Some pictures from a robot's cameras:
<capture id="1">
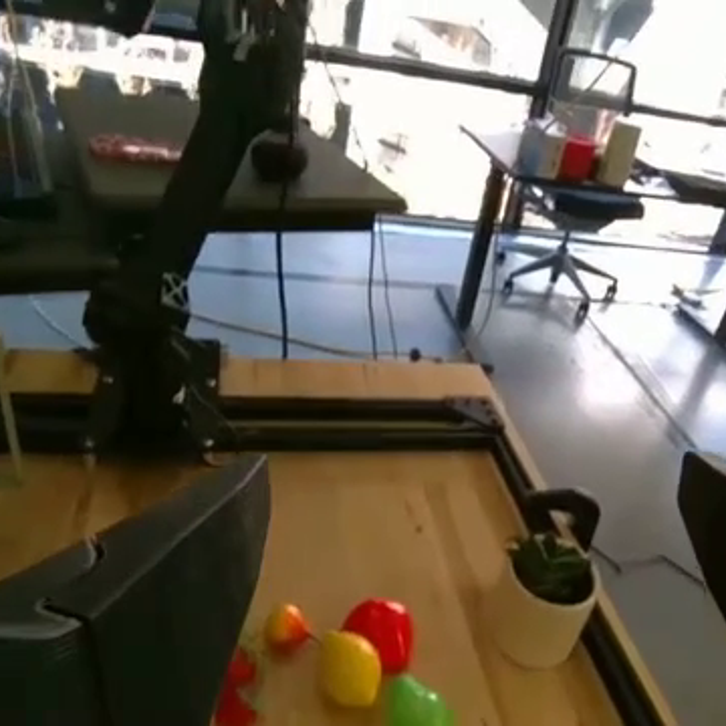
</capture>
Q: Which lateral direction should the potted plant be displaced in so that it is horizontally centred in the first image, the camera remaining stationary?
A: left
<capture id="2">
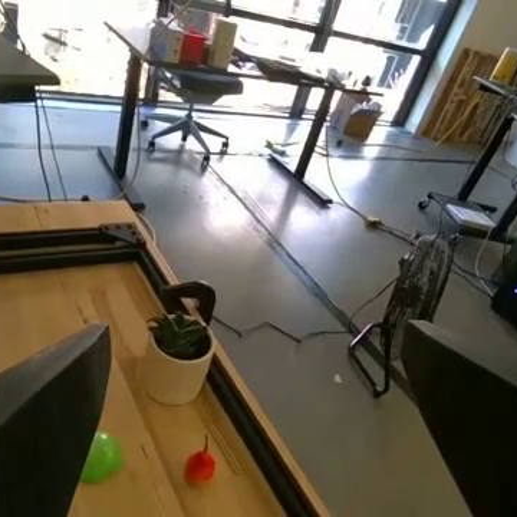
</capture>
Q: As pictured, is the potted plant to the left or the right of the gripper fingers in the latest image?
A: left
